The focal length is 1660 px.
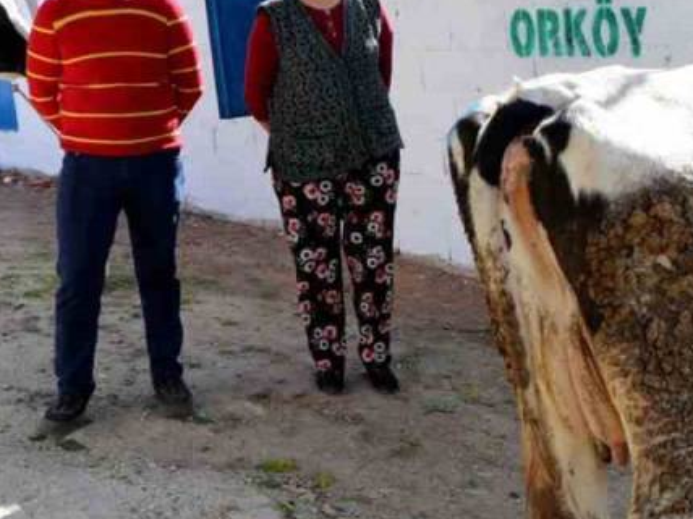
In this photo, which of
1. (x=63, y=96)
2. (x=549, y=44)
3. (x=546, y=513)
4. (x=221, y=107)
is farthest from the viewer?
(x=221, y=107)

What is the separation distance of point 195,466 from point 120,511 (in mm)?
529

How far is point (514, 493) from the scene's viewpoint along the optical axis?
5934 millimetres

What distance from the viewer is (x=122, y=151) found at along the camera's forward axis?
244 inches

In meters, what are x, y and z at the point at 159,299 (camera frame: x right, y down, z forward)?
(-0.70, 0.15, 6.53)

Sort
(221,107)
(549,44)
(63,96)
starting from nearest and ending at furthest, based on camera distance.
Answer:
(63,96), (549,44), (221,107)

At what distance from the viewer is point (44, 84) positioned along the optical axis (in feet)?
20.9

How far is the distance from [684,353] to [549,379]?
1.14 feet

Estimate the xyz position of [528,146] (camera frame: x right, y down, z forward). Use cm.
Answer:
(41, -26, 376)

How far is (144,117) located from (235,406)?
1259 millimetres

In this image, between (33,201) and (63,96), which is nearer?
(63,96)

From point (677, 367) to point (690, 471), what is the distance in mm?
248

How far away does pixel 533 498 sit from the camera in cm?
402

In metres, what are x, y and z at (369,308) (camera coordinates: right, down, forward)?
(0.10, 0.20, 6.83)

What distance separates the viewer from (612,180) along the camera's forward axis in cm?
369

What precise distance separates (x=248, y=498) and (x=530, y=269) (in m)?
2.18

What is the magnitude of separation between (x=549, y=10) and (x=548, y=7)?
0.03 meters

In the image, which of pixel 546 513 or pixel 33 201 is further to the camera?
pixel 33 201

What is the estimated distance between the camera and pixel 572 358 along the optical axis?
12.6 feet

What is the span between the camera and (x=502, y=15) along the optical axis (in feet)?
29.7

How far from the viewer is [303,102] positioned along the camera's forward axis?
21.1 feet

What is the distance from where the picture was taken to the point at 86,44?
6209 mm
